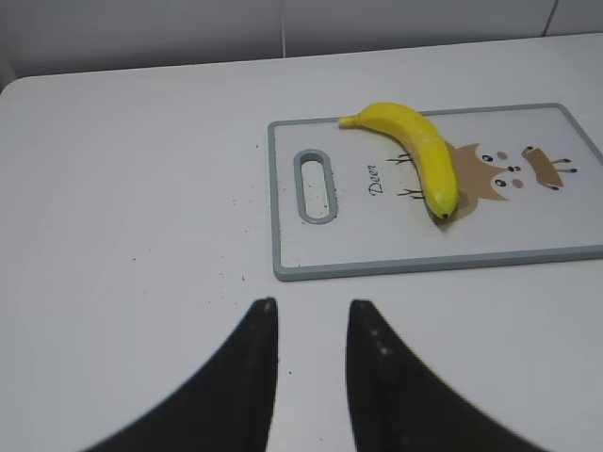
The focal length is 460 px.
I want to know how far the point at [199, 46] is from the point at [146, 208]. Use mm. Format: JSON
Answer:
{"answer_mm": 321}
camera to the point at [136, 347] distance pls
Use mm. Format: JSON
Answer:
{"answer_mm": 376}
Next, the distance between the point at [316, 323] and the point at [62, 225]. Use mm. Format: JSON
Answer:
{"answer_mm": 273}
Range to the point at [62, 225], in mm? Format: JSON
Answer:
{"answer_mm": 464}
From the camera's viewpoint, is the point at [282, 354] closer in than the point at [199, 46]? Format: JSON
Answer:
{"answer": true}
